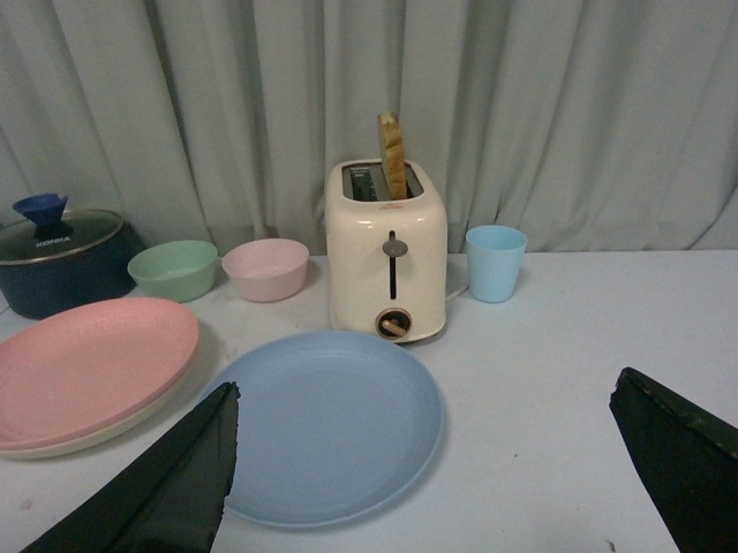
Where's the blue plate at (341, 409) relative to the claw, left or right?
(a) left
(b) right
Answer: (a) left
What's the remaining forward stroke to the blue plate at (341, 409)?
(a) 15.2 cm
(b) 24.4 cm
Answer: (b) 24.4 cm
